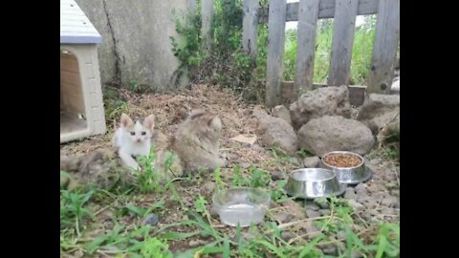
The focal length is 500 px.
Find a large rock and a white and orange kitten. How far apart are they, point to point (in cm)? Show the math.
Large rock: pixel (335, 136), depth ≈ 192.0 cm
White and orange kitten: pixel (134, 139), depth ≈ 164.8 cm
Gap in the image plane ≈ 72.1 cm
Depth gap = 192.0 − 164.8 = 27.2 cm
Distance = √(gap in the image plane² + depth gap²) = √(72.1² + 27.2²) = 77.1 cm
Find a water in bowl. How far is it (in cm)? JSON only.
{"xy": [241, 214], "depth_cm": 140.7}
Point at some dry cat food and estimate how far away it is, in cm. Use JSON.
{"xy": [342, 160], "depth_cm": 178.3}
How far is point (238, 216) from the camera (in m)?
1.40
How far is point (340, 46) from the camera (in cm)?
226.5
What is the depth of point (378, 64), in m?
2.18
